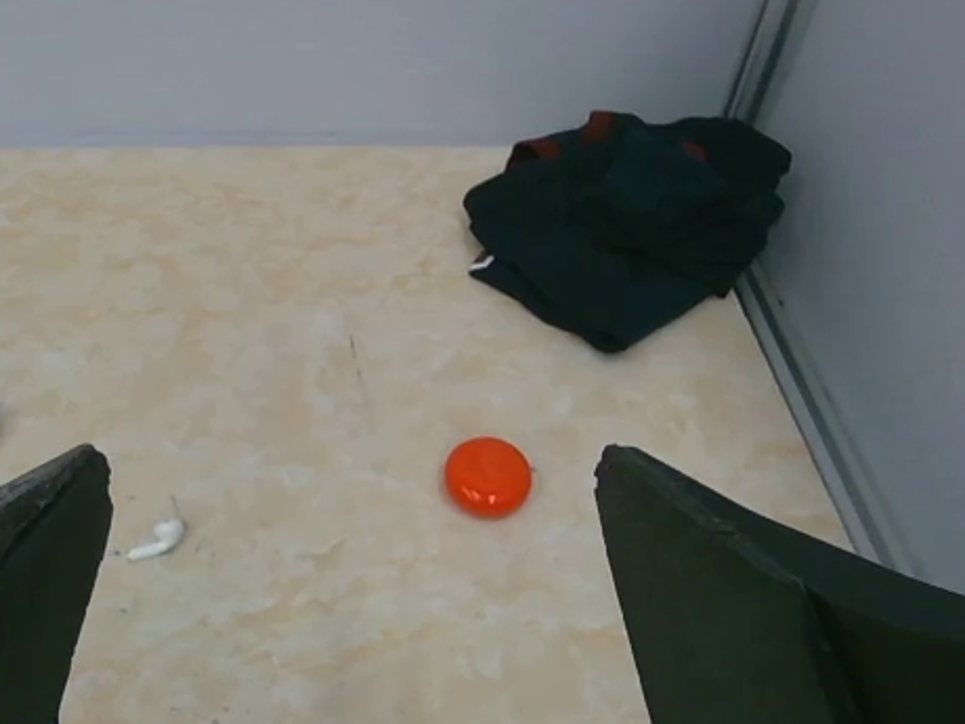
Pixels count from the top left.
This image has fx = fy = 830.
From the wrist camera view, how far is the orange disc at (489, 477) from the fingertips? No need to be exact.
My estimate: 32 centimeters.
